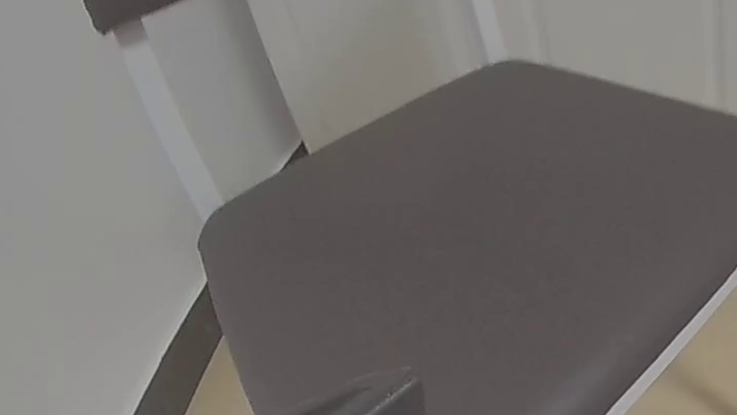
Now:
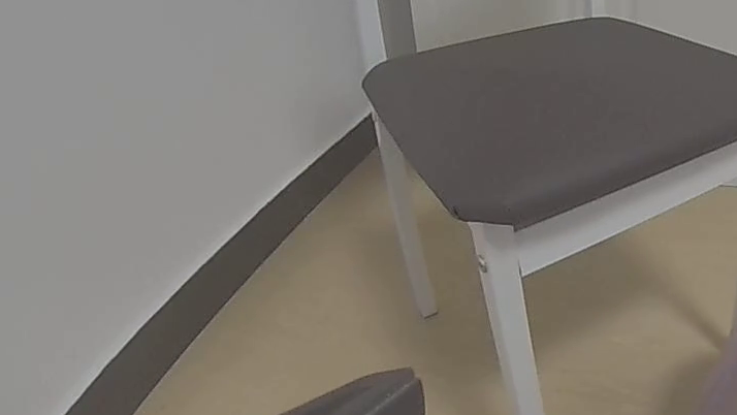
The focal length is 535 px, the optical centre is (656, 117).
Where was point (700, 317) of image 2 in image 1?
[700, 386]
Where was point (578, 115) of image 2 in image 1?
[496, 297]
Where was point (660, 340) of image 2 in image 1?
out of view
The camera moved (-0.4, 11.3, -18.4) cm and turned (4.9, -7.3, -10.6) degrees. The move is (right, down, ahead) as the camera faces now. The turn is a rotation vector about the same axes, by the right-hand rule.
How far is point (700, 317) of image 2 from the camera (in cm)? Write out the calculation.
Match in image 1: (700, 386)
Lens distortion: too large to triangulate
Depth by eye ≈ 83.0 cm
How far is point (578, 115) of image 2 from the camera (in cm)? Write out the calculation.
Match in image 1: (496, 297)
Lens distortion: too large to triangulate
Depth by eye ≈ 47.2 cm
